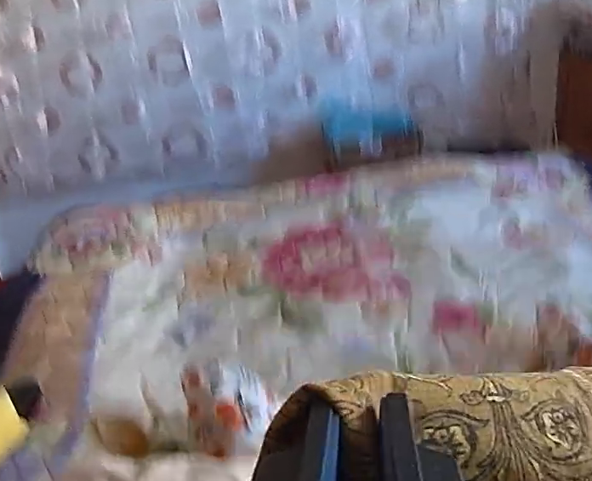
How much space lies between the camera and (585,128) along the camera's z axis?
68.04 inches

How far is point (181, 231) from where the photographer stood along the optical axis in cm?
110.3

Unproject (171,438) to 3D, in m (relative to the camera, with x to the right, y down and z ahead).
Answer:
(-0.152, 0.229, 0.581)

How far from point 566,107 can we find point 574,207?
0.96m

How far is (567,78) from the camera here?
177.0 centimetres

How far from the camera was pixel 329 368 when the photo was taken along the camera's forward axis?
28.29 inches

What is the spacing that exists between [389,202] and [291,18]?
0.86 m

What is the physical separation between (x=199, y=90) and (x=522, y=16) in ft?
3.86

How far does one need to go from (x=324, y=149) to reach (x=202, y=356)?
122.0 cm

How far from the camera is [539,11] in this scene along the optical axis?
1670mm

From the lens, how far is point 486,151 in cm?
186.5

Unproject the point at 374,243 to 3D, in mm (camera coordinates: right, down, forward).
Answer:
(148, 6, 989)

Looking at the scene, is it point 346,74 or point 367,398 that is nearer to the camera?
point 367,398

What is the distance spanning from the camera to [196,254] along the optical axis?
102.5 centimetres

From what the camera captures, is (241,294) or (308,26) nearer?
(241,294)

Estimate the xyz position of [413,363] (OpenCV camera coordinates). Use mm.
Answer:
(163, 172, 707)

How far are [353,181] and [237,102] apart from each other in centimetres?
68.5

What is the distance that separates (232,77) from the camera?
66.68 inches

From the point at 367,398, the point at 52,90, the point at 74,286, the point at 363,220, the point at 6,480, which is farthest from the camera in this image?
the point at 52,90

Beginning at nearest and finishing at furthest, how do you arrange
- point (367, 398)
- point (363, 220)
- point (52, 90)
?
point (367, 398)
point (363, 220)
point (52, 90)

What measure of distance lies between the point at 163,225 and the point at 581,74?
1.57 meters

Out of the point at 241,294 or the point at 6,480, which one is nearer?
the point at 6,480

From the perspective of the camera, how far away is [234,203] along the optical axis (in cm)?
120.4
